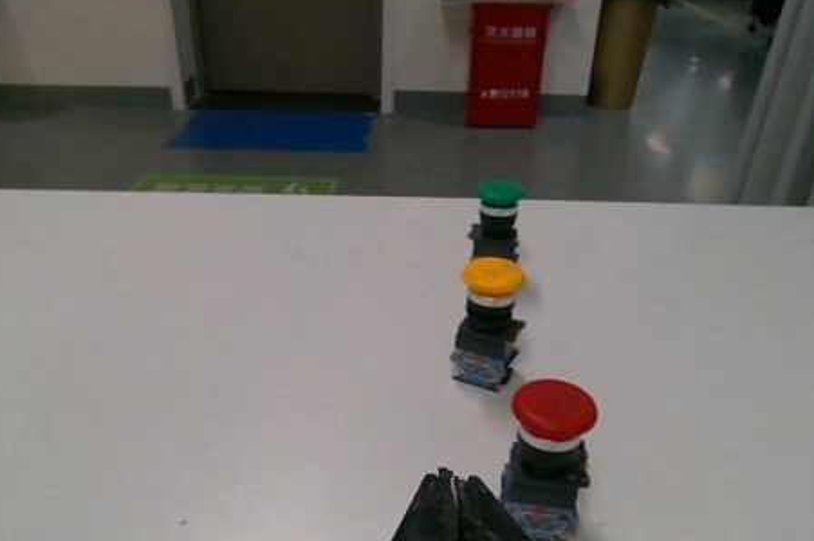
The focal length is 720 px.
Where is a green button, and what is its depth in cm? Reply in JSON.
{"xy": [499, 192], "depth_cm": 54.6}
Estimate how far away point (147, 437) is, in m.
0.42
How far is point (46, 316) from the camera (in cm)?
53.5
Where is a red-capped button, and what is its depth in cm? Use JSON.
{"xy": [551, 408], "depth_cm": 31.9}
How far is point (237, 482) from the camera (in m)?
0.39
